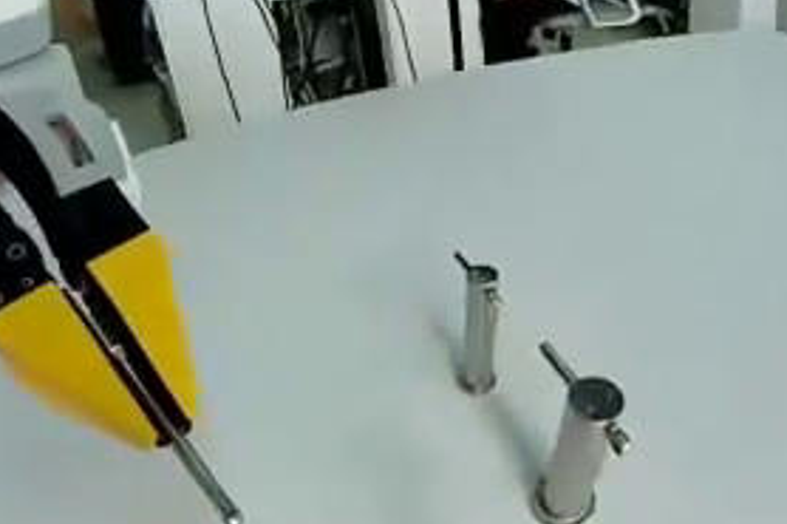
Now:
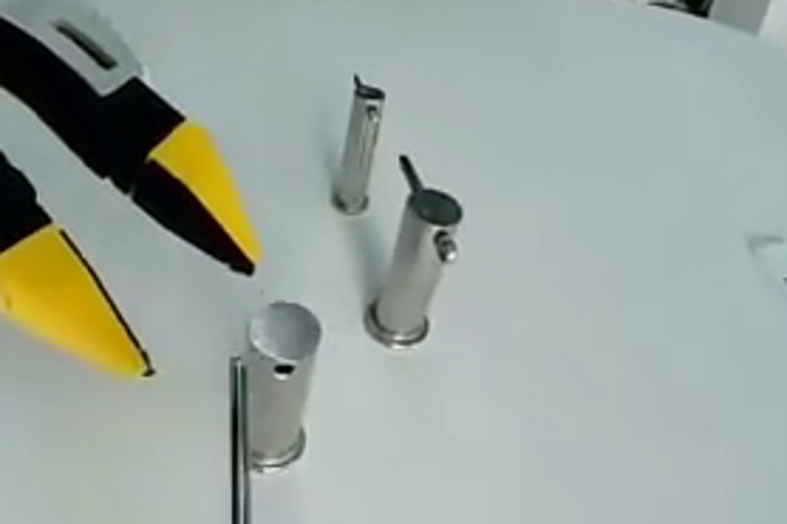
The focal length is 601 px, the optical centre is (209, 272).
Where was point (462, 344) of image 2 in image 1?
[621, 499]
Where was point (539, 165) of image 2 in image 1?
[631, 269]
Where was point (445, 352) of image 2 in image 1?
[608, 515]
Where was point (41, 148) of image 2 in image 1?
hidden
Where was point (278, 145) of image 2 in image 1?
[377, 331]
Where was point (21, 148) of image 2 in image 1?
hidden
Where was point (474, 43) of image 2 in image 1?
[522, 149]
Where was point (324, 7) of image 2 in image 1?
[365, 151]
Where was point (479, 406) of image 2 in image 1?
out of view
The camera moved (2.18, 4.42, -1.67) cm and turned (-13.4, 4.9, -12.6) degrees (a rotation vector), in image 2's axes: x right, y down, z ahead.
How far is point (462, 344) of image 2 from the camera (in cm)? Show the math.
Match in image 1: (621, 499)
Lens distortion: too large to triangulate
Estimated depth ≈ 22.8 cm
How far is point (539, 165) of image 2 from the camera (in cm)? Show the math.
Match in image 1: (631, 269)
Lens distortion: too large to triangulate
Estimated depth ≈ 31.4 cm
